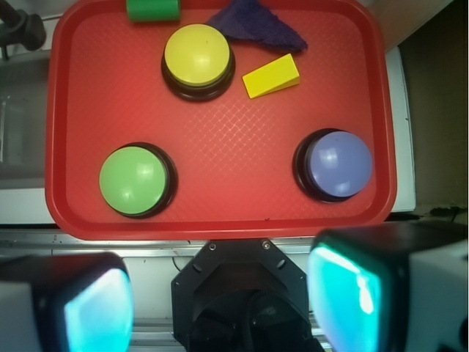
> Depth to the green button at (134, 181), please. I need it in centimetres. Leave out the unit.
24.3
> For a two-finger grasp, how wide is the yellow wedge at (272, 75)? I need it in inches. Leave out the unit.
1.3
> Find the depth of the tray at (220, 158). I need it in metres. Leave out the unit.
0.283
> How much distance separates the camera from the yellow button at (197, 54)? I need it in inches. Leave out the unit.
9.9
